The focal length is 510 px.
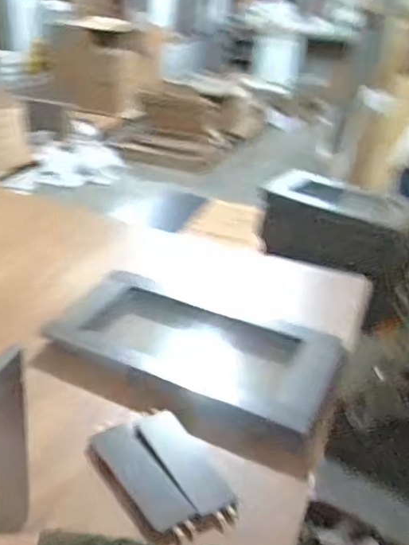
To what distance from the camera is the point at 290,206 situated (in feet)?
6.593

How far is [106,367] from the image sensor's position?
990mm

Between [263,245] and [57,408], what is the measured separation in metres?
1.513

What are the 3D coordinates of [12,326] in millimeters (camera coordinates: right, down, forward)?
(-386, 109, 972)

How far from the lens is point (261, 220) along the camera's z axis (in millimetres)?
2158

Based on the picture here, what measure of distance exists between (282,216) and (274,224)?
0.045 metres

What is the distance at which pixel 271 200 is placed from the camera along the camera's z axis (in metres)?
2.082

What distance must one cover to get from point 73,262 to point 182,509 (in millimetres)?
1182

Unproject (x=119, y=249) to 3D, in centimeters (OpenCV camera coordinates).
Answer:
(-30.4, -7.5, 179.2)

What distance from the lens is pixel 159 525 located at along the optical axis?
0.656 m

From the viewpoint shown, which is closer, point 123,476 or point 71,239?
point 123,476

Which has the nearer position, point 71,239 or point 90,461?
point 90,461

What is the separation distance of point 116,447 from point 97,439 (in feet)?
0.114

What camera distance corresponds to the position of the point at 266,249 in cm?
217.7

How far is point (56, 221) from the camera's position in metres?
1.731

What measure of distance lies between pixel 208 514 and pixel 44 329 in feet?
1.651

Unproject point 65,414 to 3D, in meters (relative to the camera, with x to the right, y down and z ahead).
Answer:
(-0.227, 0.231, 0.785)

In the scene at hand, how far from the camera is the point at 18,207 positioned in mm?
1707

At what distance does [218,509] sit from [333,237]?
133.1 centimetres

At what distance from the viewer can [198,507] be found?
0.682 m
